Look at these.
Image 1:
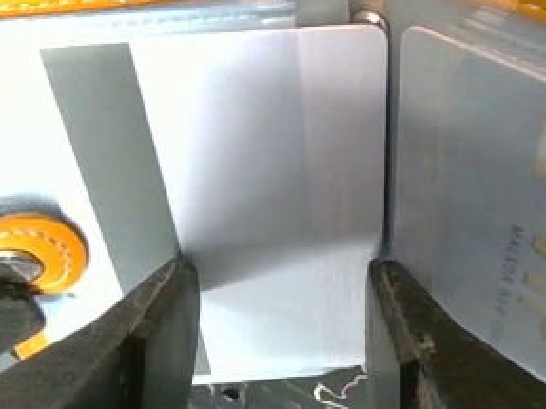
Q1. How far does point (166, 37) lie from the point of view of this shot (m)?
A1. 0.116m

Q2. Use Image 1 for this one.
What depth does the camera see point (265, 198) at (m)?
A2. 0.138m

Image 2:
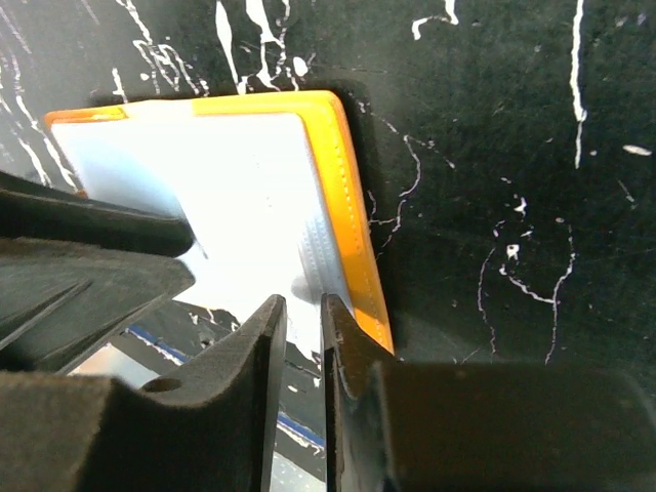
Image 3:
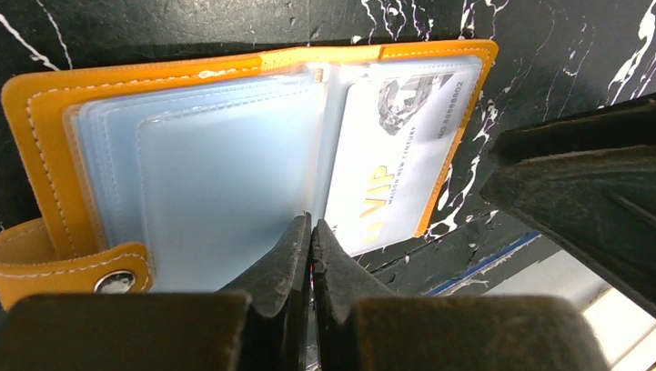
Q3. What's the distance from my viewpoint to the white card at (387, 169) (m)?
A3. 0.157m

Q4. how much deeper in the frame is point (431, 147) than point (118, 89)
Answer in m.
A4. 0.073m

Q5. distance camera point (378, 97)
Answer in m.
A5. 0.131m

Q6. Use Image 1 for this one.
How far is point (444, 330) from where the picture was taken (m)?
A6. 0.105m

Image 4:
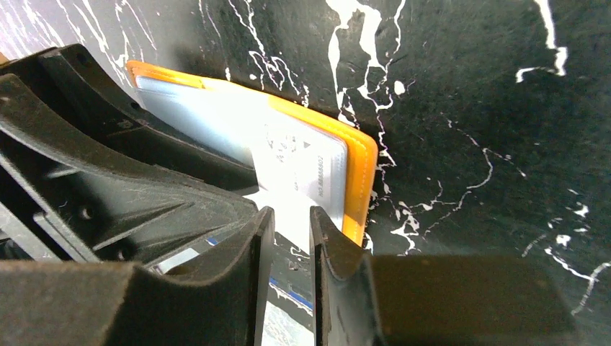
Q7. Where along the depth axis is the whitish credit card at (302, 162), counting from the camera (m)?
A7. 0.146m

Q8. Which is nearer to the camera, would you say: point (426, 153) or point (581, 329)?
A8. Point (581, 329)

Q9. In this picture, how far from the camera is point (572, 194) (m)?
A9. 0.092m

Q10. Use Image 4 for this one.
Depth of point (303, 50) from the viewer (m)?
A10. 0.121m

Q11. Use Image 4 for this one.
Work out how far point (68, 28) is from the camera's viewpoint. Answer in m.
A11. 0.248m

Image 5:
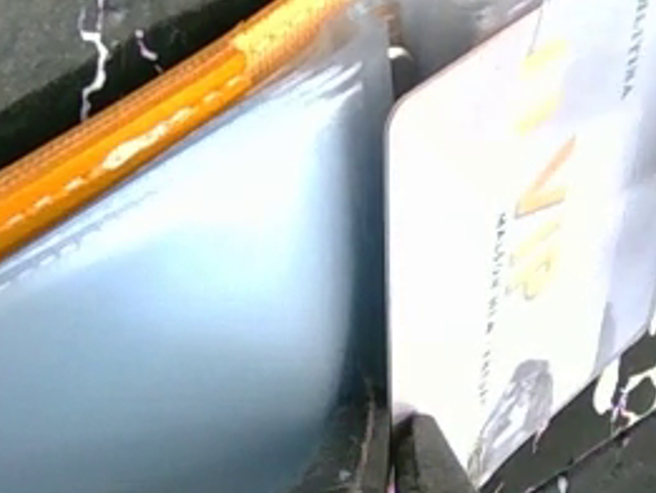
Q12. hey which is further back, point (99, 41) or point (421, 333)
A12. Point (421, 333)

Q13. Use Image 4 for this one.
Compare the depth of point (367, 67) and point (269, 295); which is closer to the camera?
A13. Point (367, 67)

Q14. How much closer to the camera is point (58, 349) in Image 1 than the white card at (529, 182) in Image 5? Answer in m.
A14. 0.040m

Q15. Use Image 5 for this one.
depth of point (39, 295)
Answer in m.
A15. 0.097m

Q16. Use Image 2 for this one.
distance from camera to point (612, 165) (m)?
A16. 0.089m

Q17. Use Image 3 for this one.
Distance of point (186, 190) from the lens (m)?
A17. 0.109m

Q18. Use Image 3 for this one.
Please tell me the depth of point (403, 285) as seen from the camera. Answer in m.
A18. 0.266m

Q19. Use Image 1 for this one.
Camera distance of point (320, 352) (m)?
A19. 0.170m

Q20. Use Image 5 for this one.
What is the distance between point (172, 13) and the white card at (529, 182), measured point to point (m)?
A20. 0.057m

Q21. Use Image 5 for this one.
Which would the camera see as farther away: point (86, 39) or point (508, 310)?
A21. Point (508, 310)

